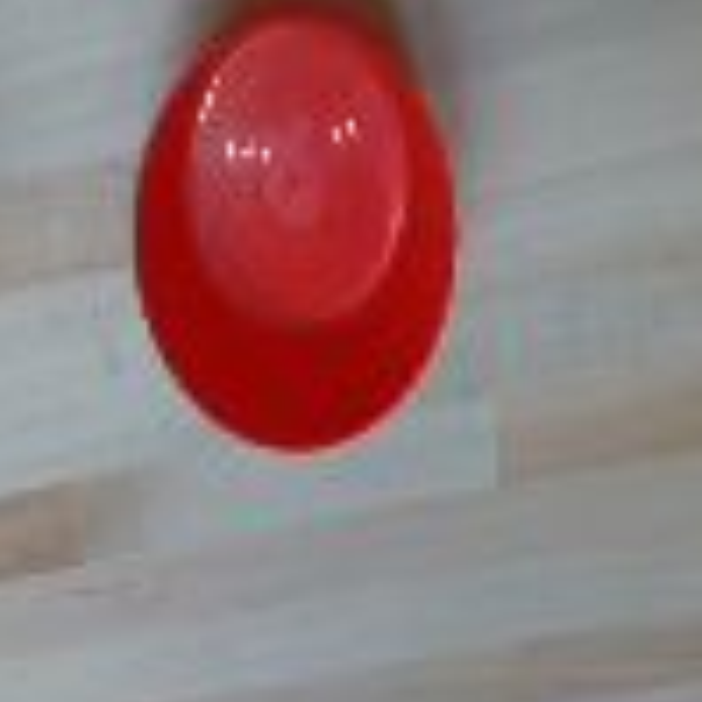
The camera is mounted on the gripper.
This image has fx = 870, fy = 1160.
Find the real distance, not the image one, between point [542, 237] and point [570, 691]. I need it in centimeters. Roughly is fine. About 18 cm
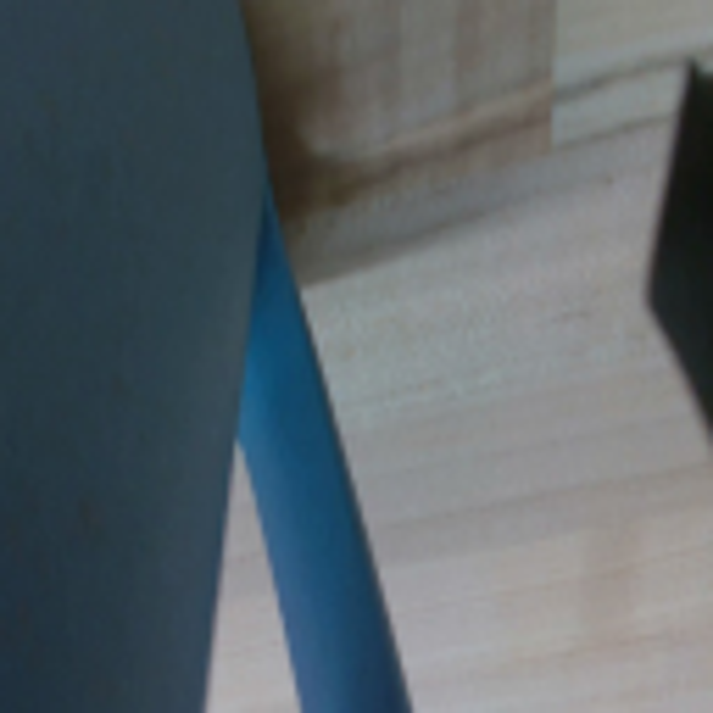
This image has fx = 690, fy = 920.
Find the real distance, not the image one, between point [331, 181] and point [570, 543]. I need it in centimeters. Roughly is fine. About 9 cm
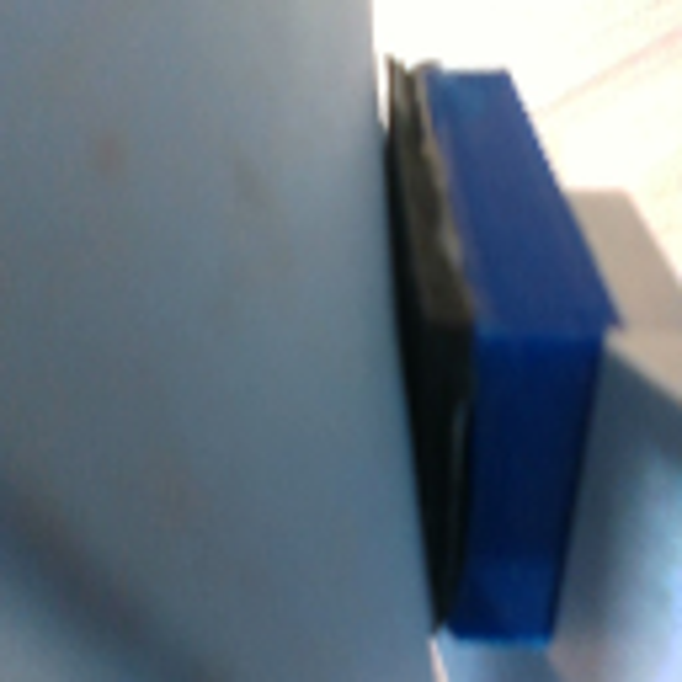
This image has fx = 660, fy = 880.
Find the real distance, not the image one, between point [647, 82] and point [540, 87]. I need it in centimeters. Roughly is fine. About 4 cm
